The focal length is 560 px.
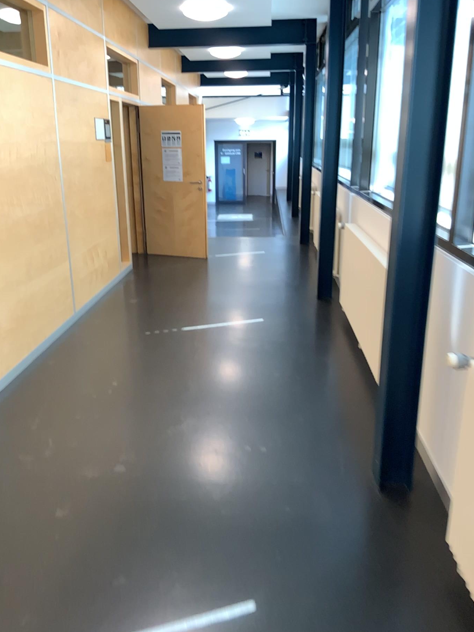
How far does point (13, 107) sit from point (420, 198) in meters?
2.85

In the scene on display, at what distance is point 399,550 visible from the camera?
224 cm

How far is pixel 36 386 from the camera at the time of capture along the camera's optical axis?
3.75 metres

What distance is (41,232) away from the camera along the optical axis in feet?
13.9

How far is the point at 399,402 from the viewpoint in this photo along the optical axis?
2.53 metres

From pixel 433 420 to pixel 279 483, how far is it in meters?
0.78

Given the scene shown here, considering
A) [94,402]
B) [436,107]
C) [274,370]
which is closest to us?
[436,107]

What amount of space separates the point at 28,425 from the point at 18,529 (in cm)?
95

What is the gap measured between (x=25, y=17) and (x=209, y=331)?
2785mm

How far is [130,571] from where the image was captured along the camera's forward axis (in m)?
2.15

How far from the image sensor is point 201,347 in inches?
174

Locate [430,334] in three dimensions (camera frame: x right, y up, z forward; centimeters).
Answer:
(90, -8, 260)

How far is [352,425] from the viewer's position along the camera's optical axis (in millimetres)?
3225

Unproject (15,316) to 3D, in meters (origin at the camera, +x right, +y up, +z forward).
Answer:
(-1.53, 0.00, 3.85)

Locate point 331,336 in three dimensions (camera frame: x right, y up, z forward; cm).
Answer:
(79, -17, 467)

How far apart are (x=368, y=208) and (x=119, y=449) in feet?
8.71

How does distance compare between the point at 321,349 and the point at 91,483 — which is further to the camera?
the point at 321,349

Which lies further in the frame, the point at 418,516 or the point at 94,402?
the point at 94,402

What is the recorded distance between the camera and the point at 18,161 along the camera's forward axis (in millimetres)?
3818

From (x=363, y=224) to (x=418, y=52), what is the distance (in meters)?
2.33

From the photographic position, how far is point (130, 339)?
4.60 meters

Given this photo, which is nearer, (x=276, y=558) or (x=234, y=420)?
(x=276, y=558)

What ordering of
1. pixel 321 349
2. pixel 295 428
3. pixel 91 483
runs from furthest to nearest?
pixel 321 349, pixel 295 428, pixel 91 483
